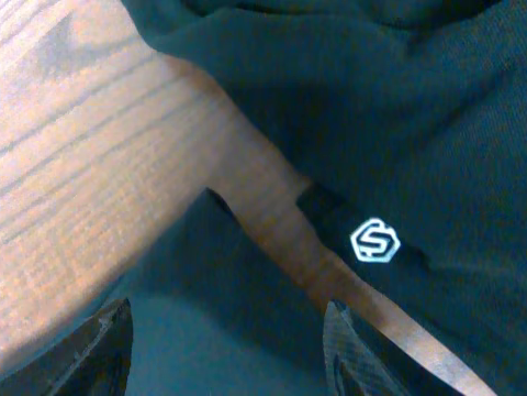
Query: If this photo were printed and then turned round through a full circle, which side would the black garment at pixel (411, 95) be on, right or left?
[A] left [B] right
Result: B
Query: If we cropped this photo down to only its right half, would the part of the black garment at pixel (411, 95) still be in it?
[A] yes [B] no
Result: A
